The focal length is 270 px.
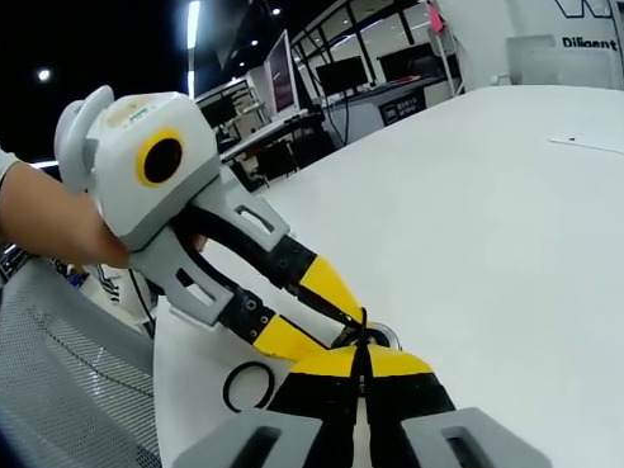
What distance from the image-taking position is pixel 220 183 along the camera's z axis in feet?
0.534

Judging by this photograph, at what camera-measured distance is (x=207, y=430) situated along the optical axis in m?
0.143

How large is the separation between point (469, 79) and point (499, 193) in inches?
92.89

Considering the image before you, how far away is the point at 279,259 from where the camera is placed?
149 millimetres

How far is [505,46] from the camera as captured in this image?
1.310 metres

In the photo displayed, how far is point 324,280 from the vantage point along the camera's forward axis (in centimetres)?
14.7

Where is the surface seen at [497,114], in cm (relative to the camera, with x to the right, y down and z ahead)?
(38.6, -25.4, 42.8)

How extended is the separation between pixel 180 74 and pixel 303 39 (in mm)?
2269

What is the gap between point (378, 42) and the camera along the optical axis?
307.8 cm

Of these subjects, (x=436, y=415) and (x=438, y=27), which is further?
(x=438, y=27)

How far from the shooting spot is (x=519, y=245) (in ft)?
0.523

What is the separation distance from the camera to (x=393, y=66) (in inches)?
104.25

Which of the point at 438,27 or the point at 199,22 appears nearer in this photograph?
the point at 438,27

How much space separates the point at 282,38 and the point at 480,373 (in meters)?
0.819

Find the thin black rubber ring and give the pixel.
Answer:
(368, 326)

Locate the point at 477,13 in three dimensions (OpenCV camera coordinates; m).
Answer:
(1.280, -1.837, 1.326)

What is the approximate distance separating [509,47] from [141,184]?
95.72 inches
